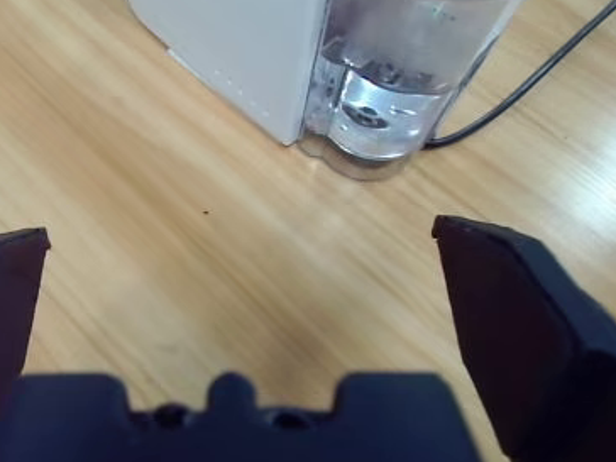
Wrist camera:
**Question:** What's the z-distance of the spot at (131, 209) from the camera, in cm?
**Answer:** 31.4 cm

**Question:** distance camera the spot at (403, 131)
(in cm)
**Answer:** 30.8 cm

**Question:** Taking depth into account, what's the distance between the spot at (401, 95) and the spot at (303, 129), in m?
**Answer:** 0.078 m

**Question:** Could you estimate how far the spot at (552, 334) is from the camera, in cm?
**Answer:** 8.4 cm

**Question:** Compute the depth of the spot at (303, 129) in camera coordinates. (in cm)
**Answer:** 33.8 cm

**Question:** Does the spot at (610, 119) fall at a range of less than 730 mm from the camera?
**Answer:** yes

